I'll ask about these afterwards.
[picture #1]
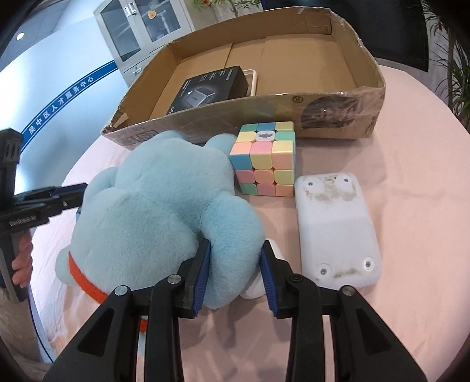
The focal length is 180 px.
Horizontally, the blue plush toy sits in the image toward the left.
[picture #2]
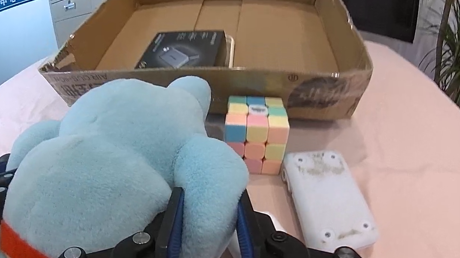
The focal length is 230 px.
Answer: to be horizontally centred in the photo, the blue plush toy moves right.
